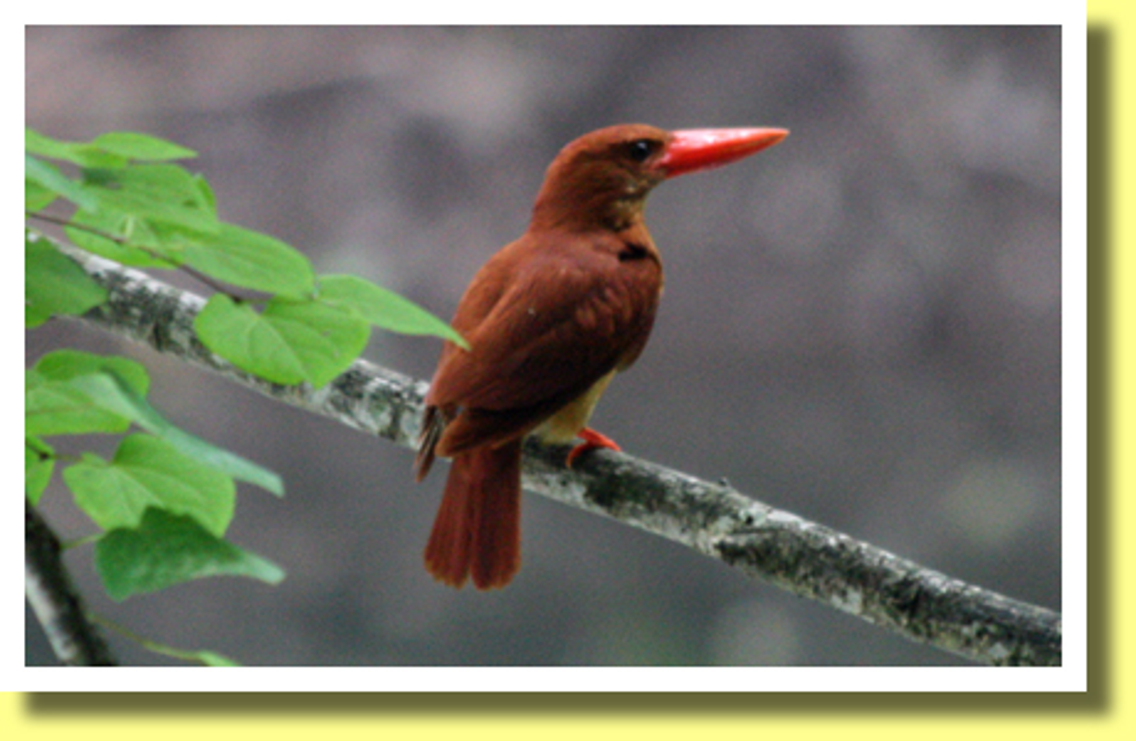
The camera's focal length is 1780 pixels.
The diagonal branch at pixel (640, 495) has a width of 25 mm.
